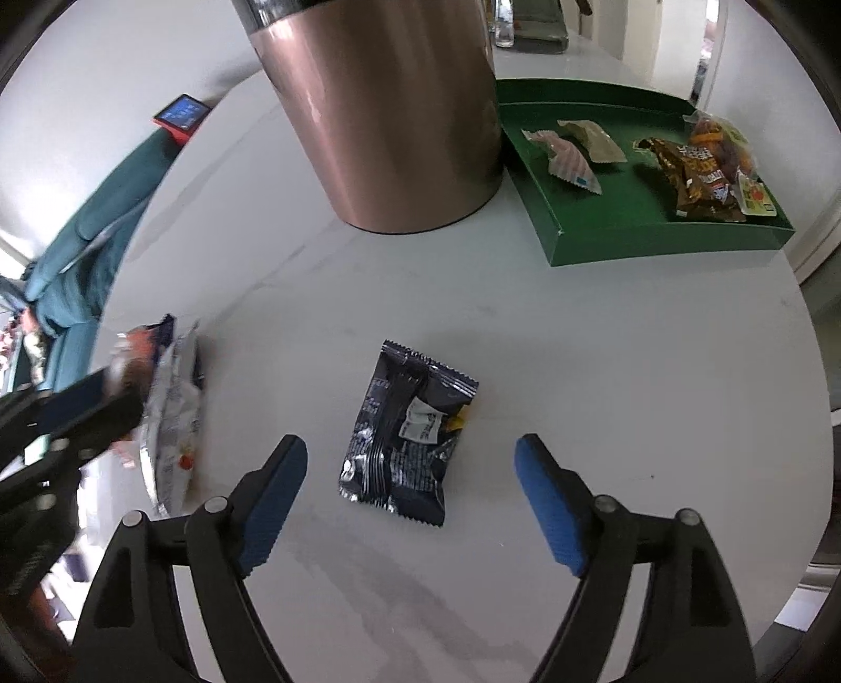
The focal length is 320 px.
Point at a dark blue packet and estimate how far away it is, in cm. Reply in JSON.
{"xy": [405, 436], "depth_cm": 15.2}
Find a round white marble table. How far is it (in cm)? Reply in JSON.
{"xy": [605, 337], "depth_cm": 16.5}
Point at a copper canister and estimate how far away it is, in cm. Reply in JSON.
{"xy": [389, 116], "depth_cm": 13.3}
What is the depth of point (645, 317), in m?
0.163
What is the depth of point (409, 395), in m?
0.156
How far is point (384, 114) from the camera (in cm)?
13.1
